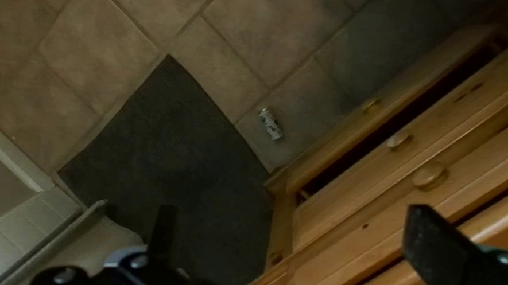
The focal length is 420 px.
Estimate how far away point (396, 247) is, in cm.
53.2
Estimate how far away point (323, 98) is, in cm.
131.1
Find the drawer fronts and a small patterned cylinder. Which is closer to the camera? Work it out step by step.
Drawer fronts: pixel (476, 154), depth ≈ 57.1 cm
Small patterned cylinder: pixel (270, 124), depth ≈ 135.3 cm
Compare the depths: 57.1 < 135.3
Answer: drawer fronts
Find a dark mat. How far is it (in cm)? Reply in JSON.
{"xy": [189, 152], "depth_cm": 145.5}
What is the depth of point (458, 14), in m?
1.16
